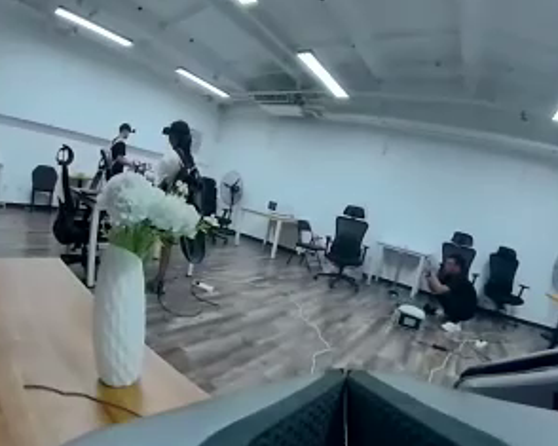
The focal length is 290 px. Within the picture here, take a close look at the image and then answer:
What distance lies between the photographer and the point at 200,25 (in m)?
4.143

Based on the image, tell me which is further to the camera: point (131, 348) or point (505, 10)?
point (505, 10)

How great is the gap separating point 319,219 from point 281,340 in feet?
10.543

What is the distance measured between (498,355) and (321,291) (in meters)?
2.235

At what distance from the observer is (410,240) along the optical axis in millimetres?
4245

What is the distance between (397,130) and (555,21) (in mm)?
2965

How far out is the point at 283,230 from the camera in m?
5.427

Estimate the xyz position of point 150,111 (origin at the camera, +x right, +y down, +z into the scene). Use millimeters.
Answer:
(-2582, -2196, 5477)

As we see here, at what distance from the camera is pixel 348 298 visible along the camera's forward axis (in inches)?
138.21

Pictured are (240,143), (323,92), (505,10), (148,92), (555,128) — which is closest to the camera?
(505,10)

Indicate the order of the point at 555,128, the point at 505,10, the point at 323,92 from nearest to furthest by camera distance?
the point at 505,10 < the point at 555,128 < the point at 323,92

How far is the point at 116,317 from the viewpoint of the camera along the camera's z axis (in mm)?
360

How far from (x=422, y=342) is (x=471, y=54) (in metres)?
3.820

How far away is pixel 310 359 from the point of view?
1931mm

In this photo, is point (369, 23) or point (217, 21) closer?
point (369, 23)

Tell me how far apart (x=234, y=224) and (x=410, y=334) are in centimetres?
432.2

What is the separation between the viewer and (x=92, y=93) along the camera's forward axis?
179.97 inches

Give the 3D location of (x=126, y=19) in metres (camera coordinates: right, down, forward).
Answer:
(-2.528, -3.158, 3.906)

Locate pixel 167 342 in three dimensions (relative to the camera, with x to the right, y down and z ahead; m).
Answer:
(-0.769, 0.792, 1.847)

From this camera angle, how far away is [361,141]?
493.3 cm

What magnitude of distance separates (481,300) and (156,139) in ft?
21.495

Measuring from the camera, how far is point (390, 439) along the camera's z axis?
0.232 ft
